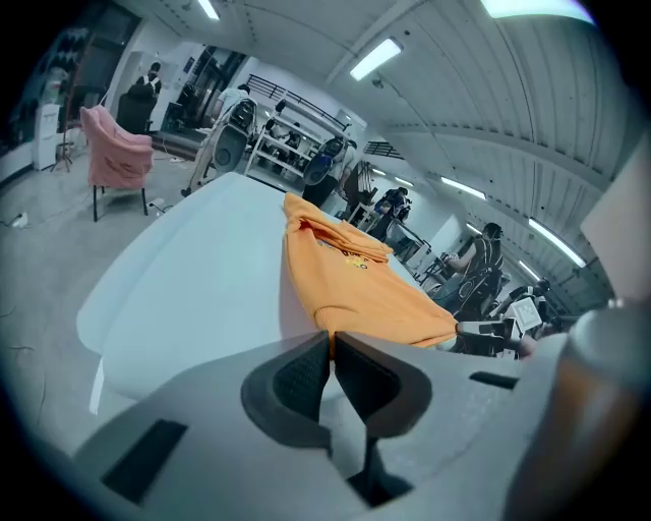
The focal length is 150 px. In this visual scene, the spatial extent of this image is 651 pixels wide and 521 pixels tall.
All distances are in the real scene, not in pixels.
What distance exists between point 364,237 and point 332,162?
1.83m

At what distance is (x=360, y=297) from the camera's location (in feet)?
0.74

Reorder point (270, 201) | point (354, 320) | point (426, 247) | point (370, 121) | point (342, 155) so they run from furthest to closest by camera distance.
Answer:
point (370, 121) → point (342, 155) → point (426, 247) → point (270, 201) → point (354, 320)

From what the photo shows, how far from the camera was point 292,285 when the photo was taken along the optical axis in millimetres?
213

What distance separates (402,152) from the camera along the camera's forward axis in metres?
3.59

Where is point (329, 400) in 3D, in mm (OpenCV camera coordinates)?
(1, 151, 127)

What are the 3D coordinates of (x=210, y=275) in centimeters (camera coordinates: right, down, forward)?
(-13.3, 2.0, 14.7)

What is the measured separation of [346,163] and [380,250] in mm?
2082

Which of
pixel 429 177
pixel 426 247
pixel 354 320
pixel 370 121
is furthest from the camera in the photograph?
pixel 429 177

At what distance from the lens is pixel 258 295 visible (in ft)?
0.55

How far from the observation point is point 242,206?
0.31m

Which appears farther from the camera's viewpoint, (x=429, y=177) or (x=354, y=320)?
(x=429, y=177)

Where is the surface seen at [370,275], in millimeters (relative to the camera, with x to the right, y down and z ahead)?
(89, 37, 315)

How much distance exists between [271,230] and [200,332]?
231 millimetres

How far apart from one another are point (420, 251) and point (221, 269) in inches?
56.93

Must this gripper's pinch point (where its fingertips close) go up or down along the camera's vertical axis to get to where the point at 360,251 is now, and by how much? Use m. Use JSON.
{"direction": "up", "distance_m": 0.069}

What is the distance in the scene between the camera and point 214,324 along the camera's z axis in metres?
0.11

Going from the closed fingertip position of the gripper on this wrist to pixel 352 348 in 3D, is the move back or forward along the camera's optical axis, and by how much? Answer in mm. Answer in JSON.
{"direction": "back", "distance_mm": 22}

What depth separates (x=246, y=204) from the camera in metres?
0.33

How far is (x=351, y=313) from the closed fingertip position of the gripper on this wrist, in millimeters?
70

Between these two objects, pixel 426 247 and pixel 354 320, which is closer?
pixel 354 320

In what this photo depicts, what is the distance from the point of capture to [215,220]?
22.1 centimetres

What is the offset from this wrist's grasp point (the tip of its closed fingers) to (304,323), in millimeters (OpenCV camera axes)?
(-36, 24, 61)

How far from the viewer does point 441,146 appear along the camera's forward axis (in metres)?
2.31

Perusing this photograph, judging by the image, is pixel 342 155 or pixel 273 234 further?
pixel 342 155

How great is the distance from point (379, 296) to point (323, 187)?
2211mm

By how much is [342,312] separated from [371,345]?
0.276 ft
